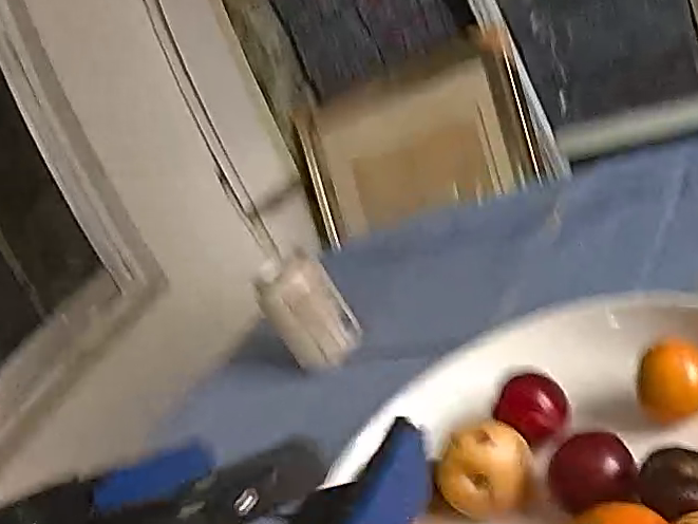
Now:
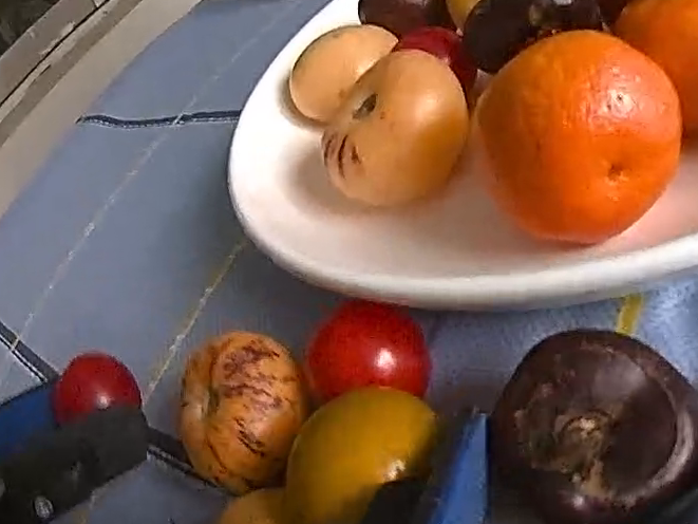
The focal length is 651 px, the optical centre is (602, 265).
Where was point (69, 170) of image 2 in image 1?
hidden
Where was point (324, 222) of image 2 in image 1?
out of view
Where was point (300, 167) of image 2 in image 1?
out of view
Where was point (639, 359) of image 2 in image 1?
out of view
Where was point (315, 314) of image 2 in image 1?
out of view
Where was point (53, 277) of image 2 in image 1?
out of view
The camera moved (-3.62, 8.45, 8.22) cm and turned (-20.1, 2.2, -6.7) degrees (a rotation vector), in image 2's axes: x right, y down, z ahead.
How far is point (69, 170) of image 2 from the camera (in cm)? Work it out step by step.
In image 1: hidden, so can't triangulate
Depth by eye ~ 33.5 cm
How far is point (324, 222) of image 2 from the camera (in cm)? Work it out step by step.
In image 1: out of view, so can't triangulate
Depth by eye ~ 17.4 cm
